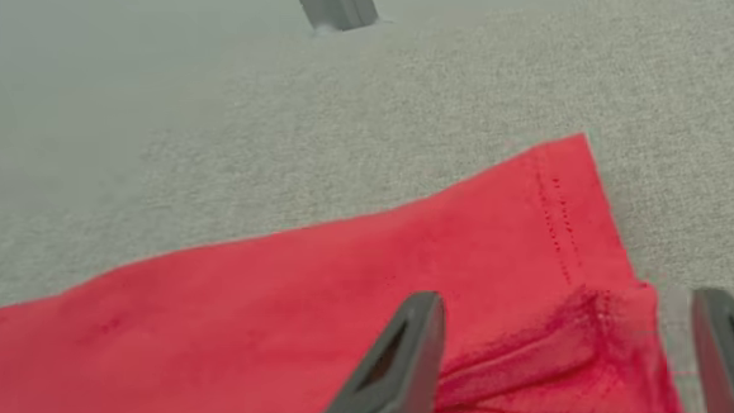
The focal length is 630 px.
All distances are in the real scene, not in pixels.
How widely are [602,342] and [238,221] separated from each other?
0.16 metres

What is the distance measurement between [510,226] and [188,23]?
0.65 metres

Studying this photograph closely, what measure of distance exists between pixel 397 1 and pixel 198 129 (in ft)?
1.32

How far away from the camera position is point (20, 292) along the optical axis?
28.2cm

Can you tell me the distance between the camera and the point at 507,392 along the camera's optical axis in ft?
0.49

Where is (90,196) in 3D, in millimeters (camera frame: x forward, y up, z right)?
(321, 3, -119)

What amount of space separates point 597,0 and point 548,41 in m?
0.05

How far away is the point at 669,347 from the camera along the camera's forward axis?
0.511 ft

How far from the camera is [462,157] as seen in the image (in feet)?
0.81

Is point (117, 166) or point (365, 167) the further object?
point (117, 166)

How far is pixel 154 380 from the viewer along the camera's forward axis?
0.636 ft

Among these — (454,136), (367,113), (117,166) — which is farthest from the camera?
(117,166)

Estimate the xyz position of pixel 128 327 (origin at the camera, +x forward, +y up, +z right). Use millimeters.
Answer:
(211, -37, -69)

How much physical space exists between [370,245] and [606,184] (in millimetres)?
84

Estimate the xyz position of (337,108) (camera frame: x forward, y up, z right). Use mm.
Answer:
(309, 45, -12)

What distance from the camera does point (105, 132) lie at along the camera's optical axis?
0.37 metres

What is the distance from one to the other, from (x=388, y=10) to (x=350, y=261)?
21.38 inches

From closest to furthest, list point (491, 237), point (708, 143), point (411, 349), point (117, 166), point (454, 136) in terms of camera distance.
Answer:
1. point (411, 349)
2. point (491, 237)
3. point (708, 143)
4. point (454, 136)
5. point (117, 166)

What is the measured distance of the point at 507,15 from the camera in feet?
1.10

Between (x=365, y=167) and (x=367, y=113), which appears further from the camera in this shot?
(x=367, y=113)

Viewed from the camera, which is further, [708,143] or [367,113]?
[367,113]

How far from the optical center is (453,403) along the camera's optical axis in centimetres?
15.4

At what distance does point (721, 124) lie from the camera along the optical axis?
21.0cm
